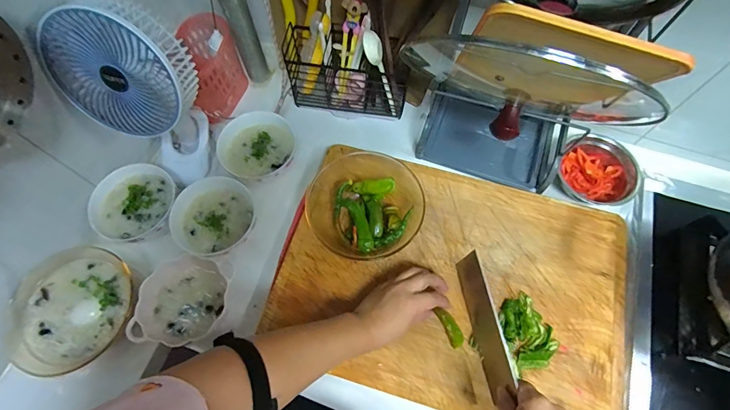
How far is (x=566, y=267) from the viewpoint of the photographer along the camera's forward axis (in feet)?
1.857

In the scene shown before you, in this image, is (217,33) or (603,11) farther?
(217,33)

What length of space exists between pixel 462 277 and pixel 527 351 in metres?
0.127

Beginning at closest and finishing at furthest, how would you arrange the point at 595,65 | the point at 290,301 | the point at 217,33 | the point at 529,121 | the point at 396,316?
the point at 595,65 → the point at 396,316 → the point at 290,301 → the point at 217,33 → the point at 529,121

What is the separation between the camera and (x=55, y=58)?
45.6 cm

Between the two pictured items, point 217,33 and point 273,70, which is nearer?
point 217,33

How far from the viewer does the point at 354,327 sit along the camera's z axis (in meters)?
0.449

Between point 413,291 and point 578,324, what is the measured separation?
0.832 feet

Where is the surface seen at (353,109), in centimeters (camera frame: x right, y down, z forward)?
(-2.2, -17.5, 68.8)

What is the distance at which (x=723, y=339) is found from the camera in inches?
19.66

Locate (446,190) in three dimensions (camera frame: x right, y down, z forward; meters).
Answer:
(0.135, -0.024, 0.619)

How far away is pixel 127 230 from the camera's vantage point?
1.861 feet

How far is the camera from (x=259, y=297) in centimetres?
58.5

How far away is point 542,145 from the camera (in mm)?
673

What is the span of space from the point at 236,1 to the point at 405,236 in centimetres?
45.9

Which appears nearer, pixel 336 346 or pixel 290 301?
pixel 336 346

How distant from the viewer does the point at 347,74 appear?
67.8cm

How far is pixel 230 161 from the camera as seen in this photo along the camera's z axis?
25.22 inches

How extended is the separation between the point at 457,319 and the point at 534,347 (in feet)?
0.343

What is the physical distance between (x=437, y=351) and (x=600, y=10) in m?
0.500

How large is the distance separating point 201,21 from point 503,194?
60.6cm

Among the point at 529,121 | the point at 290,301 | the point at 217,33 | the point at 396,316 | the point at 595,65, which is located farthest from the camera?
the point at 529,121

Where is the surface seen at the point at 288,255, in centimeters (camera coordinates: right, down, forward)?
(-11.8, 7.8, 57.9)
